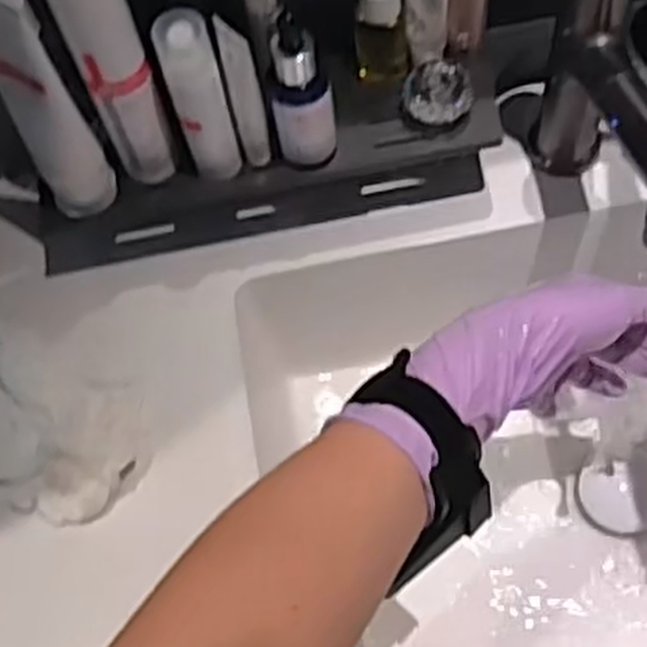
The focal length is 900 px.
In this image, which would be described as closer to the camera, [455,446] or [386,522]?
[386,522]

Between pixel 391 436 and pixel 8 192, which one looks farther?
pixel 8 192

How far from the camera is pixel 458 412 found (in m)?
0.361

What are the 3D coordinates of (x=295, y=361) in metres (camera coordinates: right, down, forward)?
(-0.020, 0.030, 0.678)

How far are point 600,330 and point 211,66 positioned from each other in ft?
0.868

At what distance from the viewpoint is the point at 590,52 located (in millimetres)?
533

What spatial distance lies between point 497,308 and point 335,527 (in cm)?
14.6

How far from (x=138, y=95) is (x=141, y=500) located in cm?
23.9

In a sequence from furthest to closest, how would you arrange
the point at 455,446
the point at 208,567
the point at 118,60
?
the point at 118,60 > the point at 455,446 > the point at 208,567

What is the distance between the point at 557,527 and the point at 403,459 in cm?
35.8

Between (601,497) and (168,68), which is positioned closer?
(168,68)

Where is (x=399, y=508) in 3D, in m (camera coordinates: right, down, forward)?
(0.029, 0.070, 0.334)

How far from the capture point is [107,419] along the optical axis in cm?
56.8

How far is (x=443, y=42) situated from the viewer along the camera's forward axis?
59.3 centimetres

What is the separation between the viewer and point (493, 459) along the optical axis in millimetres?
674

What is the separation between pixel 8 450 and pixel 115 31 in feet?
0.837

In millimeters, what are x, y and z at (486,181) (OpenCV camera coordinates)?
(117, -99, 647)

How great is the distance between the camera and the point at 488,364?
1.256ft

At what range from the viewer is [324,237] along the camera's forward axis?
634mm

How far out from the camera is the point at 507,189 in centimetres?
64.1

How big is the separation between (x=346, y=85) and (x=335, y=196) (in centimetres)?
7.3

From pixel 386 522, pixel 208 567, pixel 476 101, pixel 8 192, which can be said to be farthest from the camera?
pixel 8 192

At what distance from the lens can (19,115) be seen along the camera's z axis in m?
0.532
